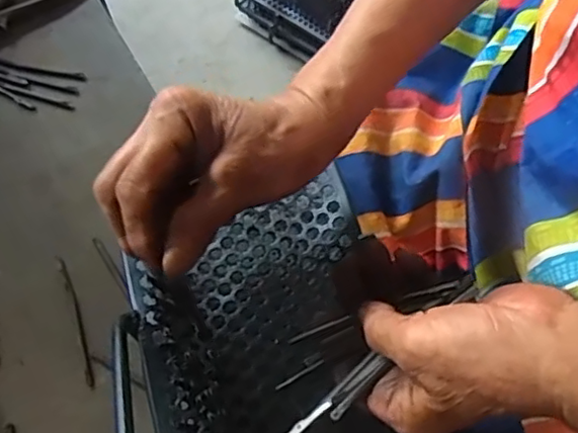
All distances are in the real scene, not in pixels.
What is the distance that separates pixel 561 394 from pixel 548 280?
61 mm

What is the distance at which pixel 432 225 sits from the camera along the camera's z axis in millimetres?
466

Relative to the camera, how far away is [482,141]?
39.6 centimetres

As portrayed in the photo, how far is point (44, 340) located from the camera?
45.0 centimetres

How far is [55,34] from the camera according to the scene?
54.8cm

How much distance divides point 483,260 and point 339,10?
0.811 metres

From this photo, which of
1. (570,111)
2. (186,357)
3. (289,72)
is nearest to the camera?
(570,111)

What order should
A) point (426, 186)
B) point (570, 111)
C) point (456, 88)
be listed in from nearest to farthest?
point (570, 111) → point (426, 186) → point (456, 88)

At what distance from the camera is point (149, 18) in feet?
4.043

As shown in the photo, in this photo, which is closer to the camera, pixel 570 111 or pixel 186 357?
pixel 570 111

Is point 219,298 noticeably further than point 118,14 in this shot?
No

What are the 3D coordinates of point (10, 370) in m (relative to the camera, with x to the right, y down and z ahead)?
(-0.193, 0.107, 0.443)

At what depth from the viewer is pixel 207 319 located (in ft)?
1.230

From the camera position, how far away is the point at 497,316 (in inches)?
10.50

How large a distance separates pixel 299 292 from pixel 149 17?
100.0 centimetres

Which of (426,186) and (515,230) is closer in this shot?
(515,230)

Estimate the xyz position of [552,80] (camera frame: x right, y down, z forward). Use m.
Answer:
(0.119, -0.062, 0.278)

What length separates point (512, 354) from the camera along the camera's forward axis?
252mm

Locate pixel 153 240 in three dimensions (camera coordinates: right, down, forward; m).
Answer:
(-0.062, 0.011, 0.291)

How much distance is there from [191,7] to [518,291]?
3.612 feet

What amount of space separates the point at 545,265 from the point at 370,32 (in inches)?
5.76

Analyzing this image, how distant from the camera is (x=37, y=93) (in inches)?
20.69

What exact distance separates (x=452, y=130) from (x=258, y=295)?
0.633ft
